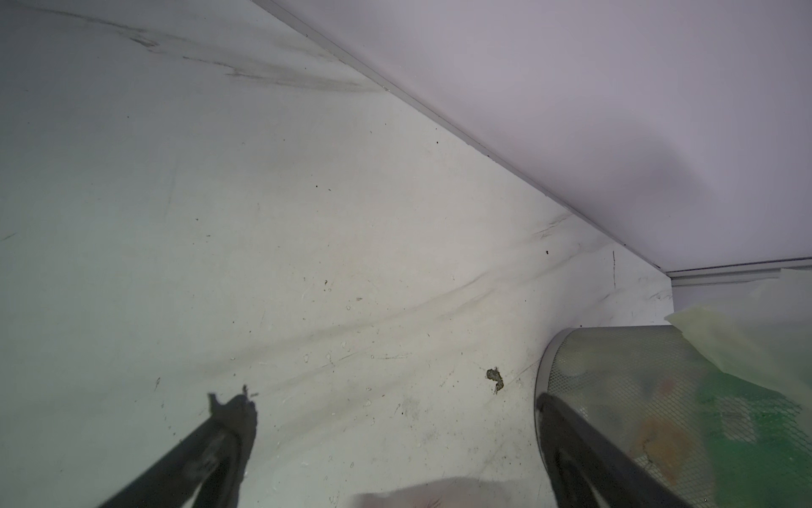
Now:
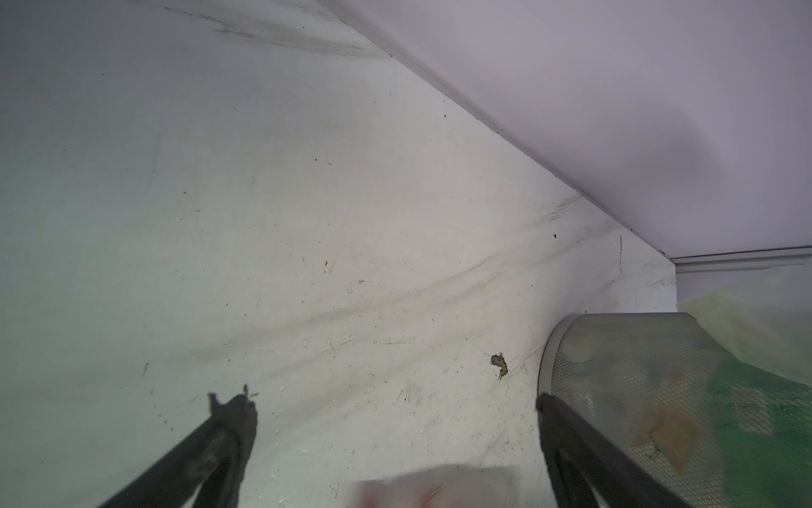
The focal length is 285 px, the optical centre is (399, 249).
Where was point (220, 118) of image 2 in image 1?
[230, 151]
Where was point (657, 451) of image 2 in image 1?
[650, 463]
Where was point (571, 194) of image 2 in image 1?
[562, 212]
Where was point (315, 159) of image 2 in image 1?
[316, 186]
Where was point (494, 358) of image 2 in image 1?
[489, 373]
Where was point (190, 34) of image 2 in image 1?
[205, 79]
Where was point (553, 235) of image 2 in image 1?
[545, 252]
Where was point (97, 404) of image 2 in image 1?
[113, 416]
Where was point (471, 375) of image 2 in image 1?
[467, 389]
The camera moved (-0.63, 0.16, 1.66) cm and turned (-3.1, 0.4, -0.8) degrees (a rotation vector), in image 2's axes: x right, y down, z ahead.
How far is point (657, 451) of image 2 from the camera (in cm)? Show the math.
Same point in image 1: (650, 463)
Lens distortion: small, but non-square pixels can throw off triangulation
Estimated depth ≈ 26.4 cm
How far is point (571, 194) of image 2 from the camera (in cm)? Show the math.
Same point in image 1: (562, 212)
Lens distortion: small
With the camera's turn undone = (562, 212) rotated by (3.1, -0.4, 0.8) degrees = (561, 199)
Shift in x = 561 - 571 = -10 px
Pixels from centre = 561 - 399 = 162 px
Depth = (focal length × move right - pixels from centre × move ahead) / shift = (285 × (-0.63) - 162 × 1.66) / (-10) = (-179.55 - 268.92) / (-10) = -448.47 / (-10) = 44.8 cm
